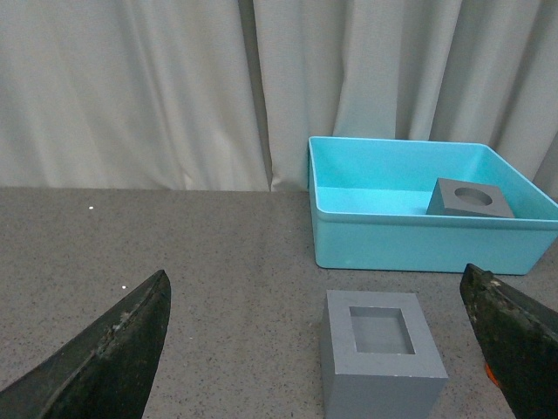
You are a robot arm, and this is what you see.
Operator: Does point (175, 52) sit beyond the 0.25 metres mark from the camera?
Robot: yes
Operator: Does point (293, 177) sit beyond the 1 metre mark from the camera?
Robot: no
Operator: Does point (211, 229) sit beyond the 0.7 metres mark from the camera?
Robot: no
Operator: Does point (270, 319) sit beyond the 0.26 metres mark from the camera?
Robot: yes
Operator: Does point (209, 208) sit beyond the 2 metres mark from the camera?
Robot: no
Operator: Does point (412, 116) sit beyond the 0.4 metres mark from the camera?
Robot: yes
